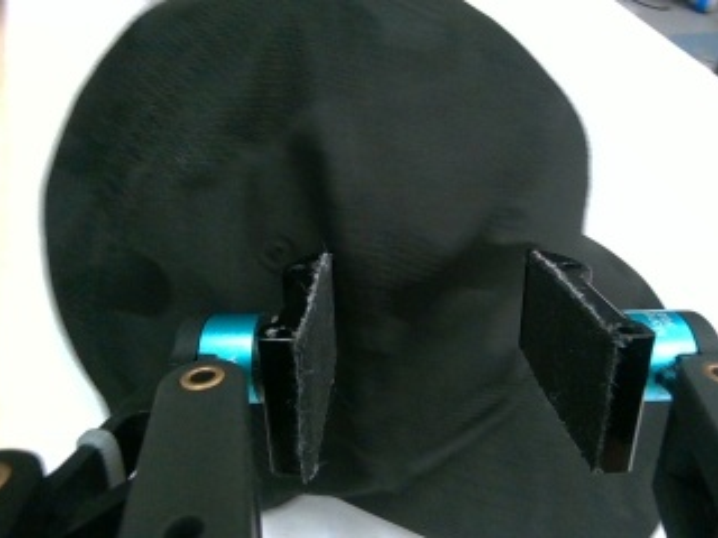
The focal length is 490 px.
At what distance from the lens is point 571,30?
1.386ft

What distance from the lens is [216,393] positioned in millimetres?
65

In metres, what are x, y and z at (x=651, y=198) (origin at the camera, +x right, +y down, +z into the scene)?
(0.181, -0.044, 0.292)

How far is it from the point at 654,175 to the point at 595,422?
0.951ft

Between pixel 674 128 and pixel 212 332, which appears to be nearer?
pixel 212 332

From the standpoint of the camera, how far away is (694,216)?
0.286m

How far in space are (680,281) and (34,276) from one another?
317 mm

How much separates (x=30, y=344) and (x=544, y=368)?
0.647ft

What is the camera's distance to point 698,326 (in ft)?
0.240

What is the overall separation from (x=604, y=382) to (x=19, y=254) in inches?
9.59

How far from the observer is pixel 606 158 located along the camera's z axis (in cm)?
31.0

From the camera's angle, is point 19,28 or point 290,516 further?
point 19,28

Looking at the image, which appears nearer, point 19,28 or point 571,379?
point 571,379

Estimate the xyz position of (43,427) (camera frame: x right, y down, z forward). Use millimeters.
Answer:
(-114, 57, 180)

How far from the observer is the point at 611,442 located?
7.4 cm

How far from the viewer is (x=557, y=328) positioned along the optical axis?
0.288 ft

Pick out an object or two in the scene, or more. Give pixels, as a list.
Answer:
- cap (355, 169)

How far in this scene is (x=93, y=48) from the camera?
0.326 m
